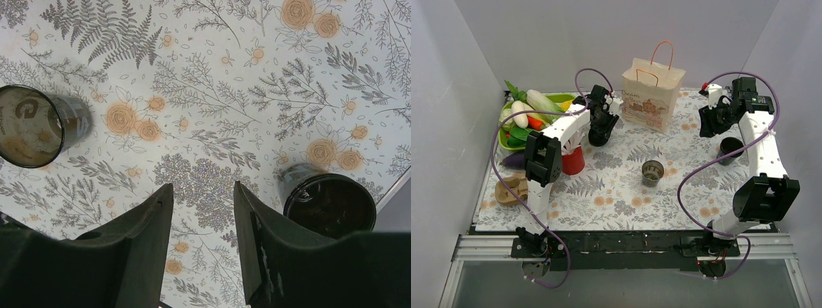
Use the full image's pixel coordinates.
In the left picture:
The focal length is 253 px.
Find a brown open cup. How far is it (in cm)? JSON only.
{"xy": [31, 126], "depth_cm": 32.7}
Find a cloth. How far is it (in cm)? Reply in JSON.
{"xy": [203, 189], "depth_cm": 36.7}
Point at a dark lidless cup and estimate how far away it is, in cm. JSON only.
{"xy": [329, 206], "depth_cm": 32.2}
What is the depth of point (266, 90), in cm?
32.9
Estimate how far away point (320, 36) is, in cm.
30.9
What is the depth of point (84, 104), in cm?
34.0
